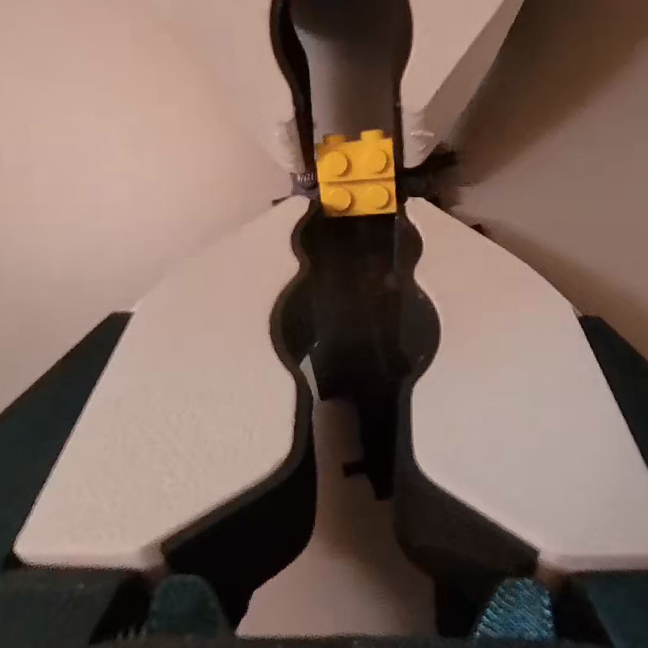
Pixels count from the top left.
Say how far the small yellow brick at pixel <357, 175> is from the black lego assembly at pixel <355, 316>. Roughly is fine. Answer: 0.04 meters
distance from camera to the small yellow brick at pixel <357, 175>? Roughly is fine. Answer: 0.13 meters
From where this photo was taken, how far away is the black lego assembly at pixel <355, 316>? Roughly is fine. Answer: 0.16 meters
